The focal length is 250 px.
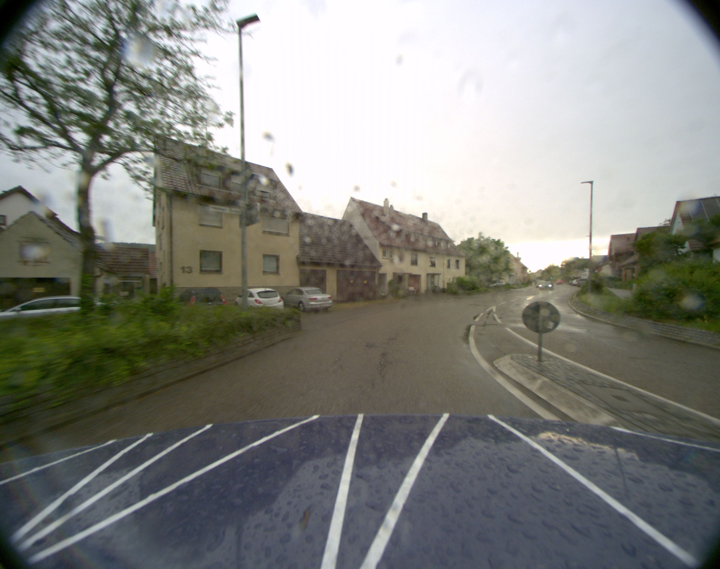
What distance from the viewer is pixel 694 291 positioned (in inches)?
332

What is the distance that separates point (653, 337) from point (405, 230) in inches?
890

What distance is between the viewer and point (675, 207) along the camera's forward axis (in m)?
24.1

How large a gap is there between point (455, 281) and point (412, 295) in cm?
1099

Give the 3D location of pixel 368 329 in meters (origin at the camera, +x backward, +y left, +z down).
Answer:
(-9.24, -0.25, 1.56)

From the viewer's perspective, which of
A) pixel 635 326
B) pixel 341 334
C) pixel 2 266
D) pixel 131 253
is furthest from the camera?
pixel 131 253

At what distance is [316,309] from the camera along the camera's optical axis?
14831 millimetres

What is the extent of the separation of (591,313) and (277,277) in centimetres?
1873

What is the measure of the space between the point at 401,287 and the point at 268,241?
15.3 metres

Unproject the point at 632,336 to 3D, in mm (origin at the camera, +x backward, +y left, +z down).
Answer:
(-9580, -10276, 1843)

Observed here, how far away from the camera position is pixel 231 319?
20.6 ft

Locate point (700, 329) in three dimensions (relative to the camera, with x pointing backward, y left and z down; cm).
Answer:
(-799, -1071, 131)

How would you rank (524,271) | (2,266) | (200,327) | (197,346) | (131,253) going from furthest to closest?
(524,271) → (131,253) → (2,266) → (200,327) → (197,346)

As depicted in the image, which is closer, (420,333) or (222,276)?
(420,333)

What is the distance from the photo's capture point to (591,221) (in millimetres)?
17097

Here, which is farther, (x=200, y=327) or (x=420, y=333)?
(x=420, y=333)

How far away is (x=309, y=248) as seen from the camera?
68.4 feet

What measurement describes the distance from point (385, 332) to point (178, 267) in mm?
12948

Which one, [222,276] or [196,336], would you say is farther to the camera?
[222,276]

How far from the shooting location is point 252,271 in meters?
17.2

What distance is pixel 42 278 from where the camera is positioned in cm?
1129

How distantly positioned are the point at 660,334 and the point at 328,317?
1267 centimetres

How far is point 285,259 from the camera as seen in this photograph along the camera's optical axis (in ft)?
61.1
